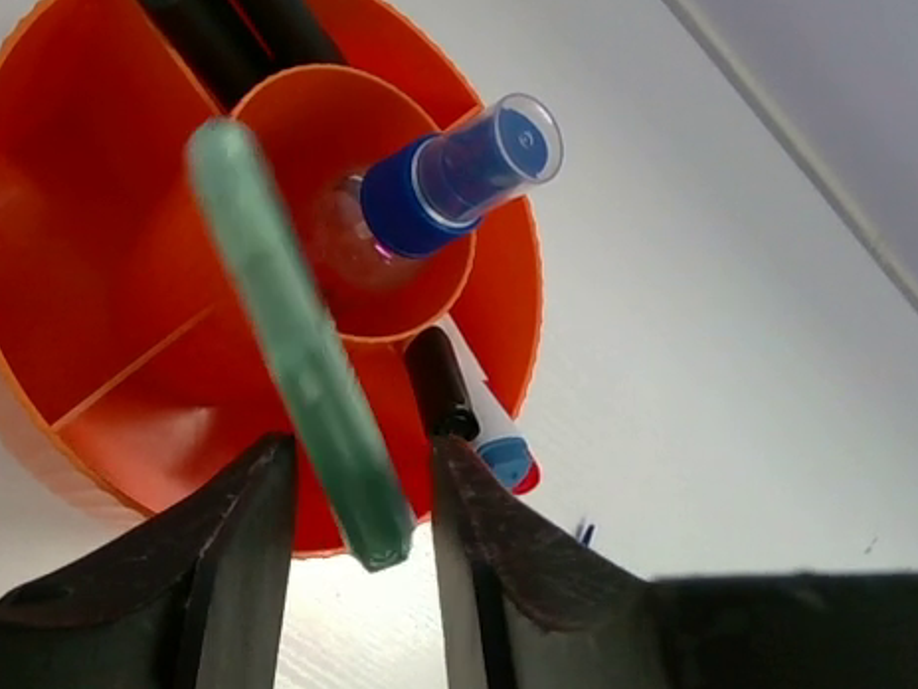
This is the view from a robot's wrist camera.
Prompt: Which direction, left or right, aligns the end effector with the orange cup at (50, 254)?
Response: left

Prompt: Approach-axis distance from fingertips to the blue-capped bottle at (446, 185), please. (in centimetres)
Response: 3.8 cm

Prompt: Is the green marker at (272, 284) on the gripper's right or left side?
Response: left

Prompt: How far should I advance the hand so its fingertips are level with the orange cup at (50, 254)? (in centimetres)
Response: 9.3 cm

